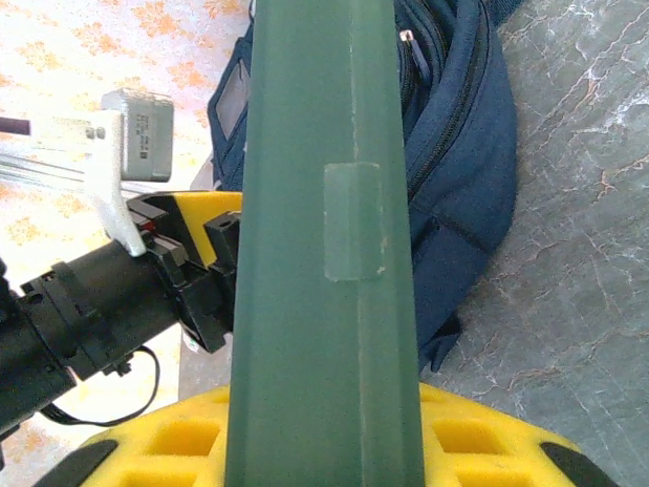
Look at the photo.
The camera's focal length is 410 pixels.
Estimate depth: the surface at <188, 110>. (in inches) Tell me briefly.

The camera is separated from the surface at <188, 110> by 27.3 in.

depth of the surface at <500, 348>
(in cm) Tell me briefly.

The surface at <500, 348> has a depth from the camera of 22.7 cm.

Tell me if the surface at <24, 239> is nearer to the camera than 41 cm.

no

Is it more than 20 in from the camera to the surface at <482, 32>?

no

